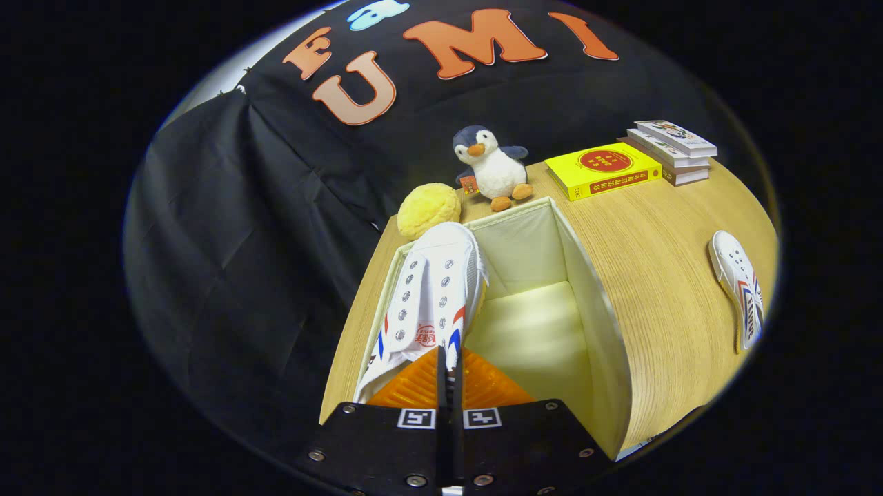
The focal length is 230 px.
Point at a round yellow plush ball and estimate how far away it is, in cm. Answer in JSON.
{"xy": [430, 205], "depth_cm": 48.8}
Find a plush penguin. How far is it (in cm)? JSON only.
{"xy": [498, 171], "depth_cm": 46.6}
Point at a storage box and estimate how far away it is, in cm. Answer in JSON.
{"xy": [543, 333], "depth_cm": 27.7}
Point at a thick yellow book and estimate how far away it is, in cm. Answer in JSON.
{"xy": [599, 169], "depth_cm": 39.6}
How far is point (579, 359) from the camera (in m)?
0.222
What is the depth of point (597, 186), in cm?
38.7
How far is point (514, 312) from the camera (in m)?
0.323
